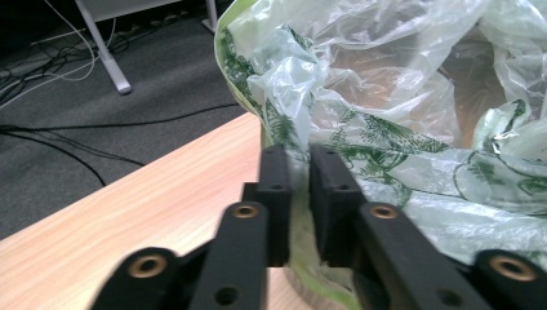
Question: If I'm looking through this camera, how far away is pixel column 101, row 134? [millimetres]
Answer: 1355 millimetres

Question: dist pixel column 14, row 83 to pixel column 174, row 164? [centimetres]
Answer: 179.6 centimetres

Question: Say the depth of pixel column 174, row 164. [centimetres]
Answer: 45.6 centimetres

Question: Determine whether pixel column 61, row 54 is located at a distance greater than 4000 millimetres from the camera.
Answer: No

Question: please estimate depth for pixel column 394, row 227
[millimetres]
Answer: 68 millimetres

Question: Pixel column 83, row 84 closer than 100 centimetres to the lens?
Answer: No

